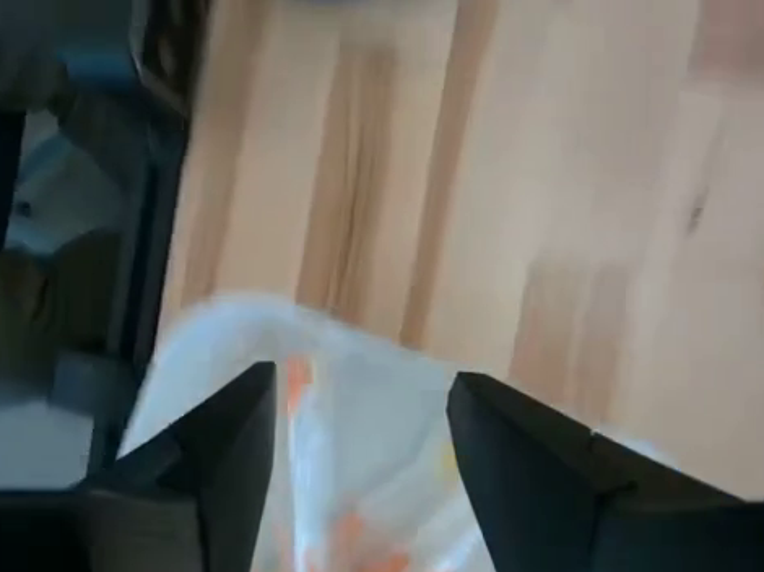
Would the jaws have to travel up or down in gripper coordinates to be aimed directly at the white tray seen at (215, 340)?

down

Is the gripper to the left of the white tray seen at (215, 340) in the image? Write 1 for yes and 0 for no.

0

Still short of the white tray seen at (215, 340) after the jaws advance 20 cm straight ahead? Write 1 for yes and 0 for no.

0

